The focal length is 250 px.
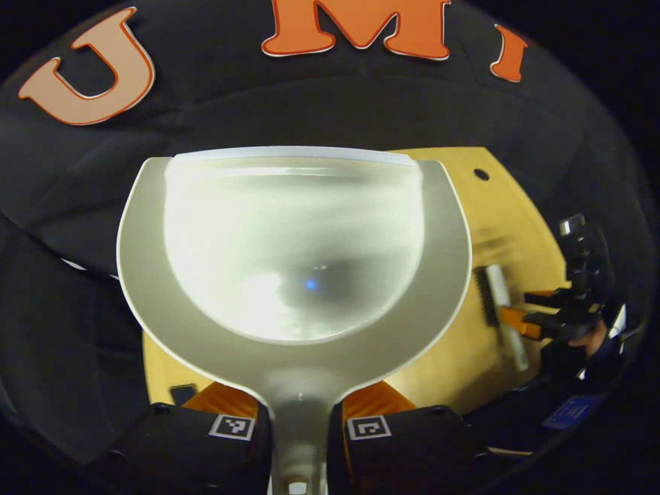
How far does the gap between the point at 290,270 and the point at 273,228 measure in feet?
0.098

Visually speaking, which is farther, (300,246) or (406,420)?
(300,246)

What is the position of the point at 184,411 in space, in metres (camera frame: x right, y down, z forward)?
(-0.048, 0.065, 0.052)

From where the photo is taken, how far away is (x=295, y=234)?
0.138m

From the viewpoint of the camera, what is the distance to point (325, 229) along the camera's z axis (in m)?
0.140

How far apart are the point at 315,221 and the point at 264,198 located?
0.034 meters

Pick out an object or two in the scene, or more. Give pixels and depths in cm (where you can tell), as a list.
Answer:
- dustpan [295,268]: 13.6 cm
- wooden desktop [491,208]
- broom [500,284]

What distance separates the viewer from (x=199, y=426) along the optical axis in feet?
0.153

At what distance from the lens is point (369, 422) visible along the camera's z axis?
0.059 meters

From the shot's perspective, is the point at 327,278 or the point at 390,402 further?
the point at 327,278

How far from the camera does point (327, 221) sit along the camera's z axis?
141mm

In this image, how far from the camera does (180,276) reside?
12.0 centimetres

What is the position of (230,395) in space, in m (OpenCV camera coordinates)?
(-0.039, 0.070, 0.075)

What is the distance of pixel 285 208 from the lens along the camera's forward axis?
137 millimetres

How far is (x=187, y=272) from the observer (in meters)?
0.122

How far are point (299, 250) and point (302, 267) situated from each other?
0.038ft

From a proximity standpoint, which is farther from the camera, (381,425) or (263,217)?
(263,217)

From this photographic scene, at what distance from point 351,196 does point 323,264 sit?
1.96 inches
